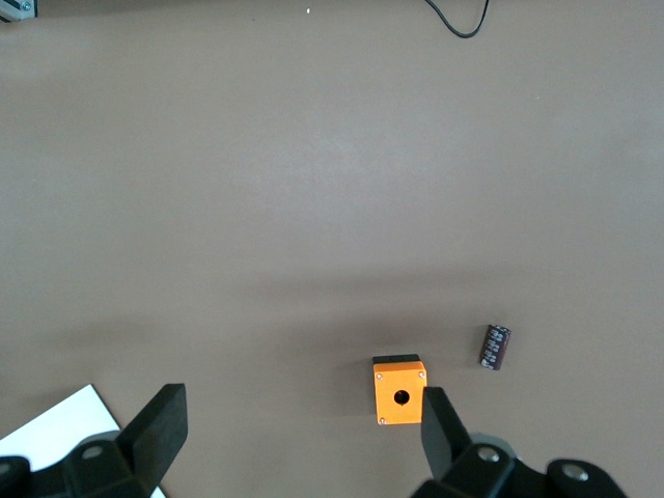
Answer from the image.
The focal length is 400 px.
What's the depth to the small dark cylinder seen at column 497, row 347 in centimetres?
Maybe 58.3 centimeters.
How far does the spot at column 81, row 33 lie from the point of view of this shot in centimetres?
Somewhere near 59.0 centimeters.
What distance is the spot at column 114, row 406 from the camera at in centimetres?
Roughly 65.0 centimeters from the viewpoint.
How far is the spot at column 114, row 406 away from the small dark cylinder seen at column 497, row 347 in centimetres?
Around 61.1 centimeters, point to point.
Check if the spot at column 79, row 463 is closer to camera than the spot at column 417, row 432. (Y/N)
Y
